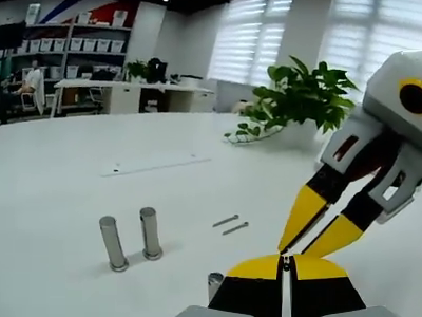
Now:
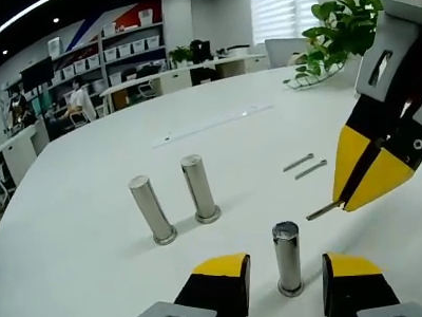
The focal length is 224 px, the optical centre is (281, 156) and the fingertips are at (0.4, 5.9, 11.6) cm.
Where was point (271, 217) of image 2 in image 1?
[204, 265]
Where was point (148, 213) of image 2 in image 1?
[109, 244]
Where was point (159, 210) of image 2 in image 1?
[118, 243]
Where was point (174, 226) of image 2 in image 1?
[126, 258]
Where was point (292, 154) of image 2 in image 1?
[221, 212]
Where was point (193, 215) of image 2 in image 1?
[141, 250]
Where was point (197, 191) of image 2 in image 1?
[149, 236]
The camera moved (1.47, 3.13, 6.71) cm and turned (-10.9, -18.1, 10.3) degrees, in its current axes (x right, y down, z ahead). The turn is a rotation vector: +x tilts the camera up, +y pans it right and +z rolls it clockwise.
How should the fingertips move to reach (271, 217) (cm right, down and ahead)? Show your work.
In image 1: (204, 265)
Lens distortion: too large to triangulate
Estimated depth ~ 20.5 cm
Right of the camera = (x - centre x) * depth / focal length = (271 - 281) * 20.5 / 224 = -0.9 cm
Down from the camera = (y - centre y) * depth / focal length = (217 - 156) * 20.5 / 224 = 5.6 cm
Offset = (right, down, depth) - fingertips = (-0.9, 5.6, 20.5) - (0.4, 5.9, 11.6) = (-1.3, -0.3, 8.9) cm
Between the fingers? no
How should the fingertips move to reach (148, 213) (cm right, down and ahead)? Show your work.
In image 1: (109, 244)
Lens distortion: too large to triangulate
Estimated depth ~ 16.0 cm
Right of the camera ~ -11.2 cm
Down from the camera ~ 4.8 cm
Offset = (right, down, depth) - fingertips = (-11.2, 4.8, 16.0) - (0.4, 5.9, 11.6) = (-11.6, -1.1, 4.4) cm
Between the fingers? no
